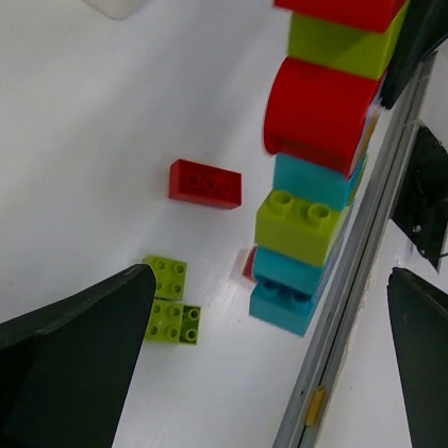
**Question:** If the lime brick near x=164, y=328's image x-coordinate (increasing rightward) were mistakenly reported using the lime green lego near x=298, y=228's, would the value be too small or too large?
**Answer:** too large

**Question:** Sliding the lime brick near x=164, y=328 toward the lime green lego near x=298, y=228? Push it left or right, as the camera sees it?
**Answer:** right

